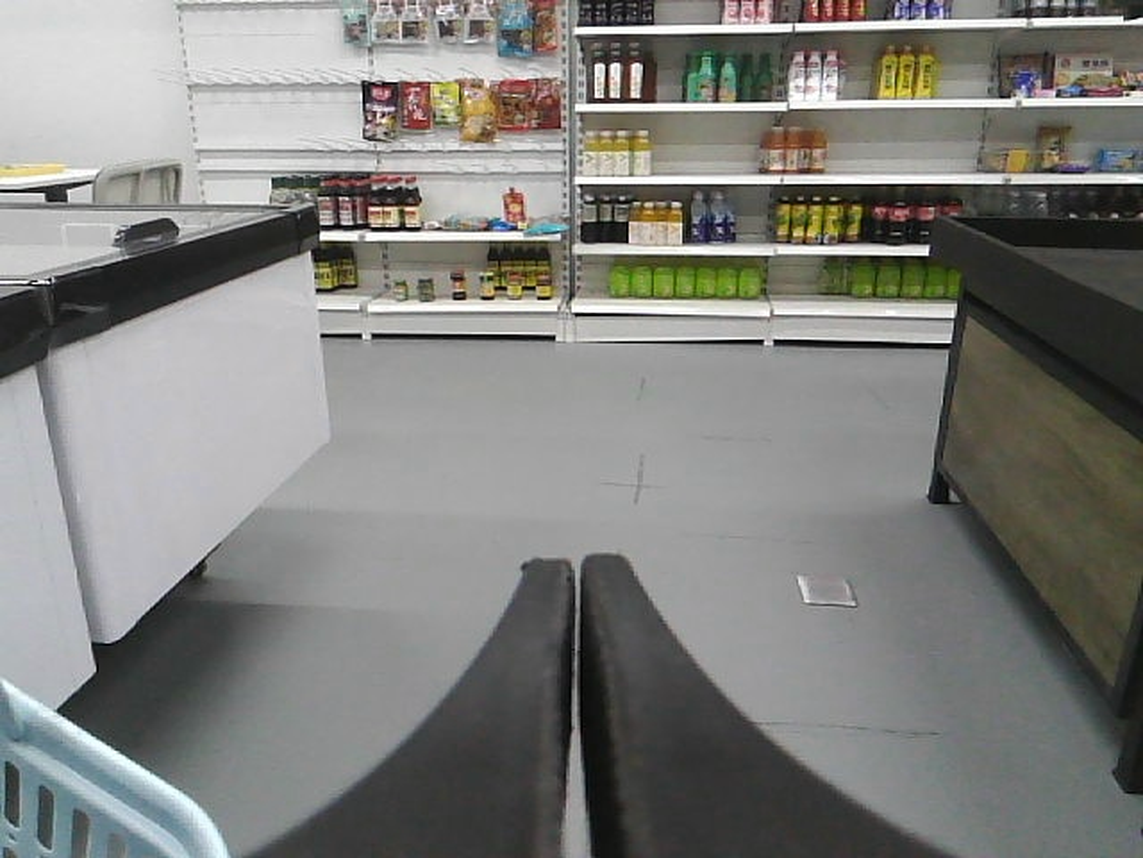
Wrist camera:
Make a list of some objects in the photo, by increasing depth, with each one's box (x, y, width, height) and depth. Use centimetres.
light blue plastic basket: [0, 679, 229, 179]; 31.5 cm
white checkout counter: [0, 206, 329, 438]; 136.3 cm
white chair: [93, 159, 89, 47]; 291.9 cm
yellow bottle: [895, 45, 21, 53]; 362.4 cm
yellow bottle: [873, 45, 25, 53]; 365.1 cm
yellow bottle: [914, 45, 25, 53]; 365.2 cm
white store shelf: [570, 297, 200, 46]; 393.7 cm
green bottle: [873, 259, 29, 40]; 396.2 cm
green bottle: [850, 259, 25, 40]; 396.8 cm
green bottle: [697, 266, 19, 33]; 400.8 cm
green bottle: [675, 266, 22, 33]; 401.0 cm
green bottle: [652, 266, 23, 33]; 402.9 cm
green bottle: [609, 265, 21, 34]; 403.4 cm
red snack bag: [532, 79, 31, 51]; 404.0 cm
green bottle: [630, 266, 24, 33]; 404.2 cm
red snack bag: [400, 82, 32, 50]; 406.3 cm

